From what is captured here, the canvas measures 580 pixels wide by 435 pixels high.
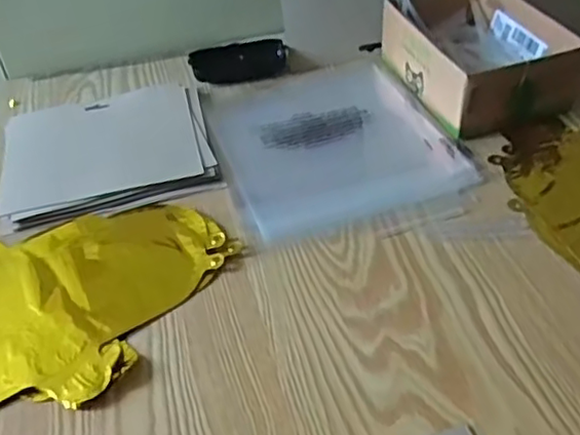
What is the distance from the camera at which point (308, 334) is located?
463 mm

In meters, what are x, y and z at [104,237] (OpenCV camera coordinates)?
(-0.164, 0.018, 0.553)

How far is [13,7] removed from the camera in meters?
0.745

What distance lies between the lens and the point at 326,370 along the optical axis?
438mm

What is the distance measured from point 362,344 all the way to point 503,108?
288 millimetres

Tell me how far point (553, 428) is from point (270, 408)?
175 millimetres

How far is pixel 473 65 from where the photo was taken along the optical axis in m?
0.689

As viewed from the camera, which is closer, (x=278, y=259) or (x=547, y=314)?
(x=547, y=314)

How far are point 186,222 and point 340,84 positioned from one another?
272 mm

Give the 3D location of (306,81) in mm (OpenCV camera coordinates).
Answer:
(19, -157, 739)

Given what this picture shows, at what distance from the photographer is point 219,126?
2.190 ft

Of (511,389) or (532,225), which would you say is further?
(532,225)

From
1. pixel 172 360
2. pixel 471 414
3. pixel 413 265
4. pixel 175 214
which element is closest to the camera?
pixel 471 414

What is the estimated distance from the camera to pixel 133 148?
2.113ft

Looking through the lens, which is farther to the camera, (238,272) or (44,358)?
(238,272)

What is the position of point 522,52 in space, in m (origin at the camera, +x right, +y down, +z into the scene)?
(0.243, -0.173, 0.683)

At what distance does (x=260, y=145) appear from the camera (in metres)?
0.641

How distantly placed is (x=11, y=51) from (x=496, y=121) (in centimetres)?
56.8

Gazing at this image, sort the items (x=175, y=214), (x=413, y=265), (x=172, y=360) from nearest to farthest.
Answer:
(x=172, y=360), (x=413, y=265), (x=175, y=214)

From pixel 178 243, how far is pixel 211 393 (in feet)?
0.493

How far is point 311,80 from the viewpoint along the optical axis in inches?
29.08

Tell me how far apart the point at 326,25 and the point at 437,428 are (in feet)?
1.653

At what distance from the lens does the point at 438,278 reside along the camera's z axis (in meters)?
0.495
